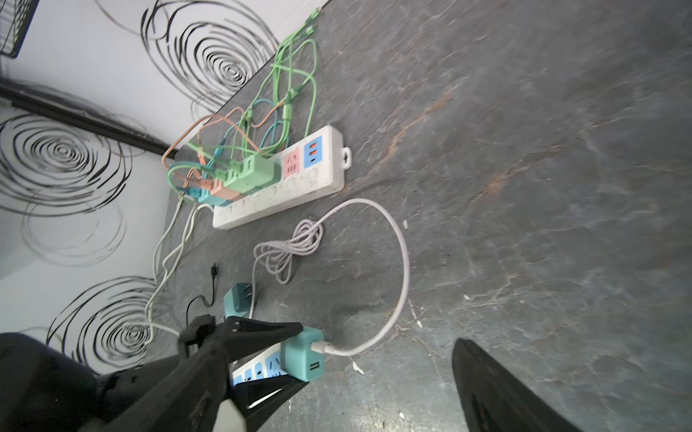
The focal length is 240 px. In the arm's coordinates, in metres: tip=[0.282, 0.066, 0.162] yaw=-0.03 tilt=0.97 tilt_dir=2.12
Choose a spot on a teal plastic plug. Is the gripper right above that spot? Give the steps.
Teal plastic plug: pixel (301, 362)
Going straight down, the gripper lands at: (446, 318)
Error right in the image ~ -0.119 m
Error up in the image ~ -0.038 m
Image right, in the arm's axes = (cos(yaw), sin(yaw)) = (cos(-0.03), sin(-0.03)) = (1.000, -0.030)
Image up, in the arm's axes = (-sin(yaw), cos(yaw)) = (0.030, 1.000)
Move = error right * image right + error up * image up = -0.119 * (1.000, -0.030) + (-0.038) * (0.030, 1.000) = (-0.120, -0.034) m
New position = tip + move = (0.282, 0.066) + (-0.120, -0.034) = (0.162, 0.032) m
Length of the move = sqrt((-0.120)**2 + (-0.034)**2) = 0.125 m
Lined up (within 0.02 m)? 0.125 >= 0.02, so no
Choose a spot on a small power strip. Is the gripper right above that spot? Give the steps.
Small power strip: pixel (313, 162)
Going straight down, the gripper lands at: (446, 318)
Error right in the image ~ -0.133 m
Error up in the image ~ 0.171 m
Image right, in the arm's axes = (cos(yaw), sin(yaw)) = (cos(-0.03), sin(-0.03)) = (1.000, -0.030)
Image up, in the arm's axes = (-sin(yaw), cos(yaw)) = (0.030, 1.000)
Move = error right * image right + error up * image up = -0.133 * (1.000, -0.030) + 0.171 * (0.030, 1.000) = (-0.128, 0.175) m
New position = tip + move = (0.282, 0.066) + (-0.128, 0.175) = (0.154, 0.241) m
Length of the move = sqrt((-0.128)**2 + 0.175**2) = 0.217 m
Lined up (within 0.02 m)? 0.217 >= 0.02, so no
